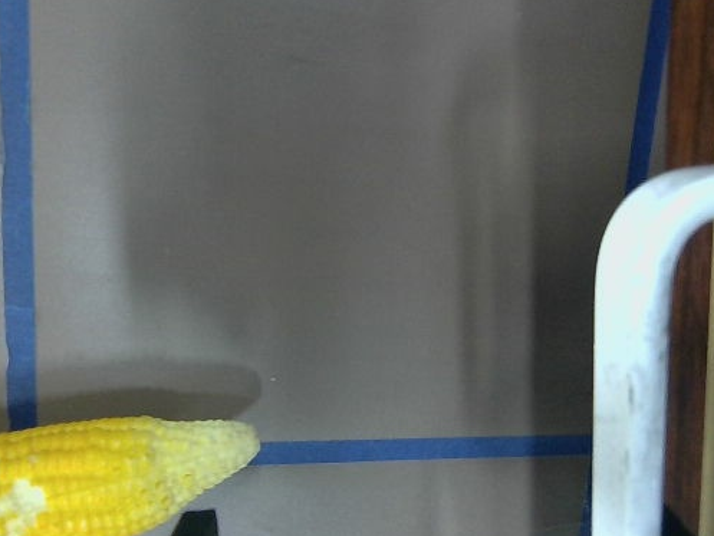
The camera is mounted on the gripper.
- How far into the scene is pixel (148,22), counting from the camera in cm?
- 23.5 centimeters
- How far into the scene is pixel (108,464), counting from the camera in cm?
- 22.1 centimeters
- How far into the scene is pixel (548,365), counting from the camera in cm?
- 29.1 centimeters
